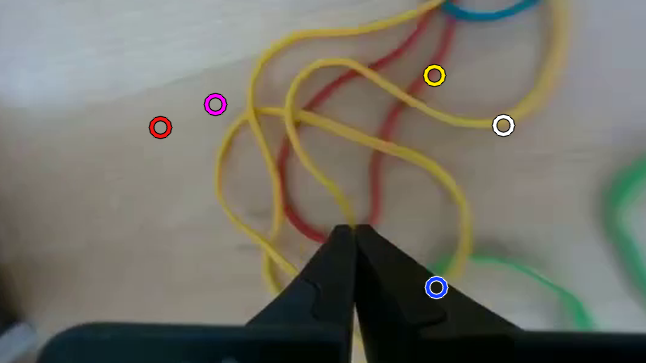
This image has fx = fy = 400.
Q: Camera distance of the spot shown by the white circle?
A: Judging by eye, the spot shown by the white circle is 0.109 meters from the camera.
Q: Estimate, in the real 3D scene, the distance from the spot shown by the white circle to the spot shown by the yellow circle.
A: The Euclidean distance from the spot shown by the white circle to the spot shown by the yellow circle measures 0.023 meters.
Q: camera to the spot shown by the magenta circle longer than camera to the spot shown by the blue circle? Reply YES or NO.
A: YES
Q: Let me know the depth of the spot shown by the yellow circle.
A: Relative to the camera, the spot shown by the yellow circle sits at a depth of 0.107 meters.
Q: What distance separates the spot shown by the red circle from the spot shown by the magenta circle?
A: Taking depth into account, the spot shown by the red circle and the spot shown by the magenta circle are 0.020 meters apart.
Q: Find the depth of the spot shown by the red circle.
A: From where the picture was taken, the spot shown by the red circle is about 0.122 meters away.
